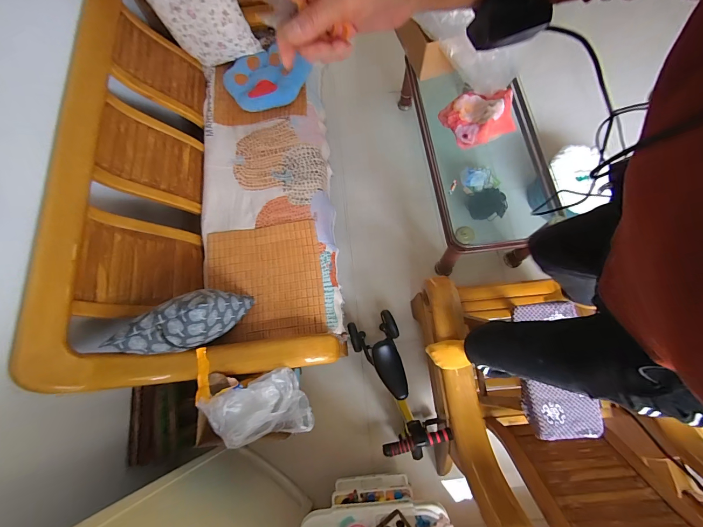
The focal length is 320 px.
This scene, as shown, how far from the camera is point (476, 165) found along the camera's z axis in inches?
67.74

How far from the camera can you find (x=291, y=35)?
263 millimetres

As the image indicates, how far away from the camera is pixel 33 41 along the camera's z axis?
1434 mm

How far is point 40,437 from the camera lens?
1.07 m

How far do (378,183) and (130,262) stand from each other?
4.448 feet

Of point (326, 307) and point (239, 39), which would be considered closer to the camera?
point (326, 307)

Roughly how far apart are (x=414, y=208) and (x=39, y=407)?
6.153 ft

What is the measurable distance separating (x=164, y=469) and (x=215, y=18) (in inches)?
72.30

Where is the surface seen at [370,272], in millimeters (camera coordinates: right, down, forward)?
(98, 47, 1711)

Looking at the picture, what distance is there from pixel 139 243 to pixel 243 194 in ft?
1.48

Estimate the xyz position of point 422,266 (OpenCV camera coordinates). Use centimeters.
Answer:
(38.7, 1.6, 175.5)

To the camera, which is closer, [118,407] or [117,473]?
[117,473]

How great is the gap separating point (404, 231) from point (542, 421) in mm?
1218

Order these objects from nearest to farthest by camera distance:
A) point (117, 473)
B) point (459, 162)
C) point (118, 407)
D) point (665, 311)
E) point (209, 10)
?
1. point (665, 311)
2. point (117, 473)
3. point (118, 407)
4. point (209, 10)
5. point (459, 162)

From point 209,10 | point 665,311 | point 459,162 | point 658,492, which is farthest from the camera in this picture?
point 459,162

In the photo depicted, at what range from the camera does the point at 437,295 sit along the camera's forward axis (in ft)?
3.79

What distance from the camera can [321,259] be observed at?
134.0 centimetres

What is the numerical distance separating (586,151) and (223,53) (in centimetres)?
177.3

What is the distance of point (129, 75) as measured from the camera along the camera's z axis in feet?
4.21

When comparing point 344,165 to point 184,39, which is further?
point 344,165

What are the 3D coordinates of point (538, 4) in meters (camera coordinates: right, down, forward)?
(0.167, -0.231, 0.289)

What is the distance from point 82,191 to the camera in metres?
1.03

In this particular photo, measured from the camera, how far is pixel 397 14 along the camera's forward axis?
0.915 feet
